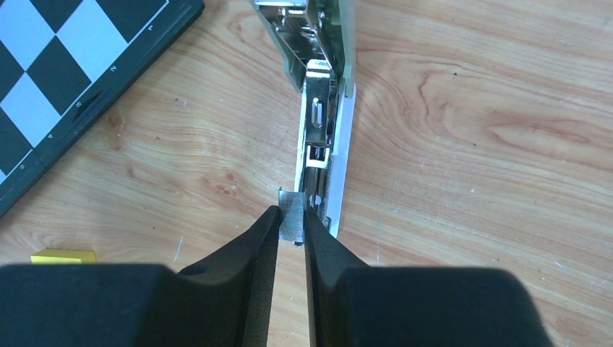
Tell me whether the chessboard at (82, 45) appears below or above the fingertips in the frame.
The chessboard at (82, 45) appears above the fingertips in the frame.
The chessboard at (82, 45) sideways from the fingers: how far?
Just about 12.8 centimeters left.
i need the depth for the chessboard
Estimated at 18.6 centimeters.
